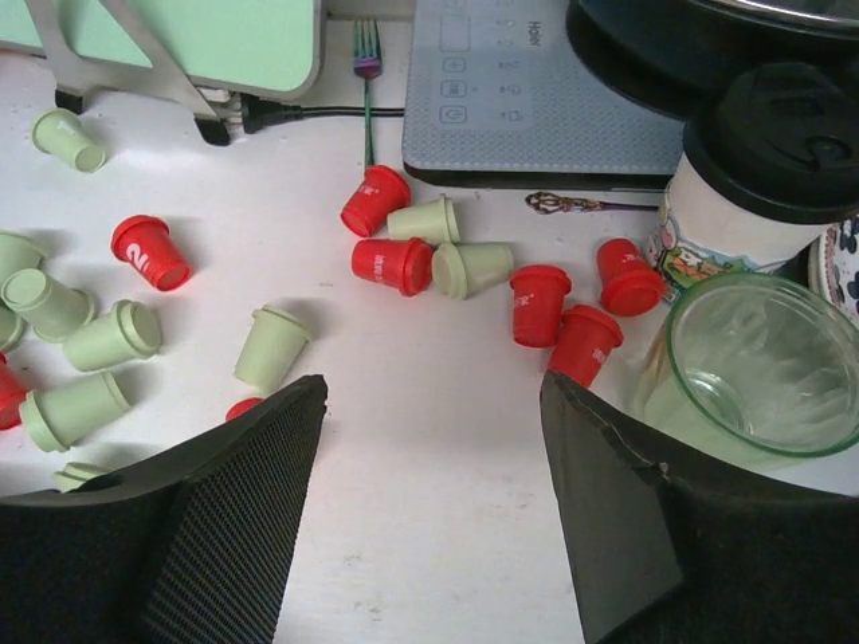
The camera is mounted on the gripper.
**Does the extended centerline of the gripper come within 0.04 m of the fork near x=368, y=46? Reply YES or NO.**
NO

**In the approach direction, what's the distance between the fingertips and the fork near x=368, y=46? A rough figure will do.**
about 0.39 m

